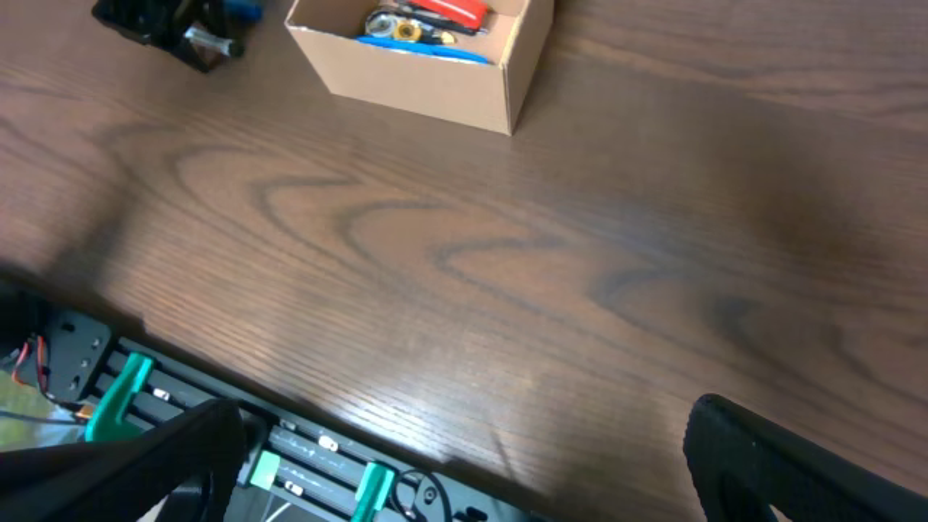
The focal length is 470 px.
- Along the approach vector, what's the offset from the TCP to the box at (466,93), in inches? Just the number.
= 13.3
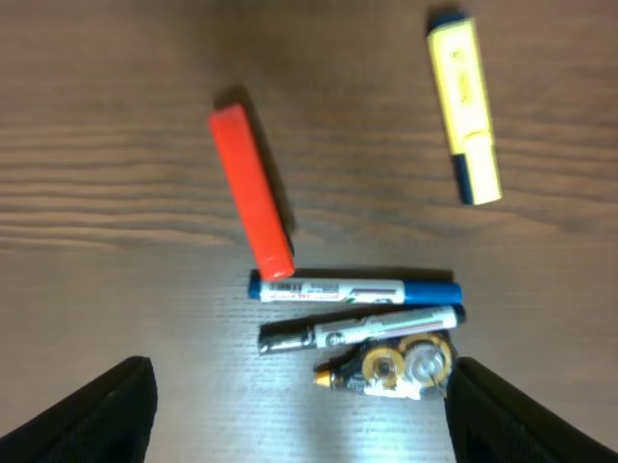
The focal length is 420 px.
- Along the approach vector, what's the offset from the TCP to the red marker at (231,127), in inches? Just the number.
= 6.7
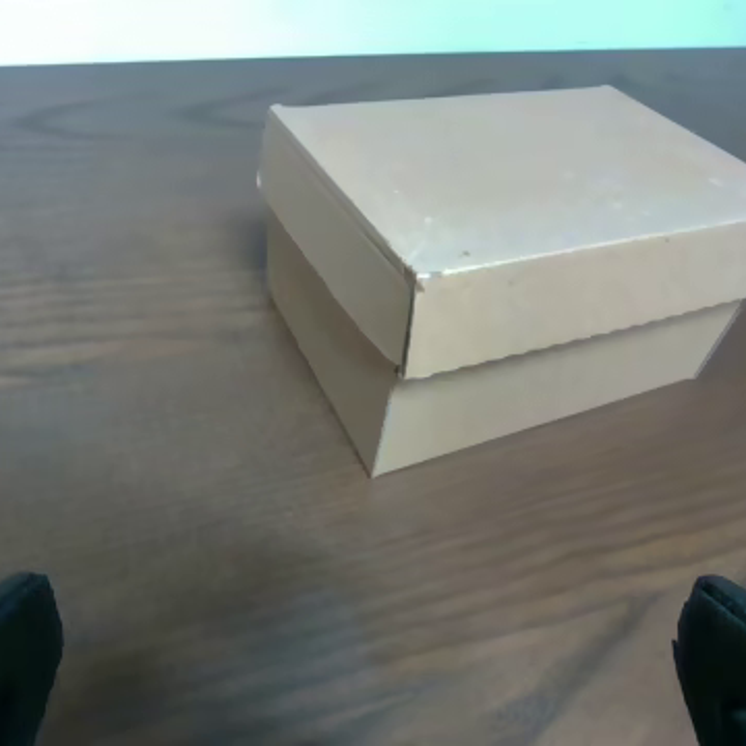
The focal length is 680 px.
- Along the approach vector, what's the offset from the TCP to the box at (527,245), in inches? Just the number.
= 5.9
